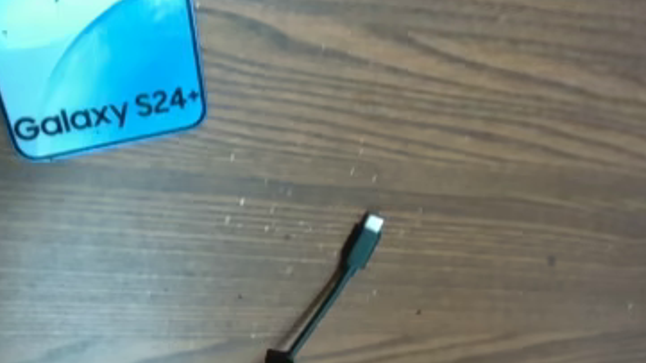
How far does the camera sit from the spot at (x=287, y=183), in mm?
265
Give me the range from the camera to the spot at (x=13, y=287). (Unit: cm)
23.4
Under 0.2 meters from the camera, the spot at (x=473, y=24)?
No
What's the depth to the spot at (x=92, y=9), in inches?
7.6
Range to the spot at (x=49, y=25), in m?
0.190
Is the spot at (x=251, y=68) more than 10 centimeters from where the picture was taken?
Yes
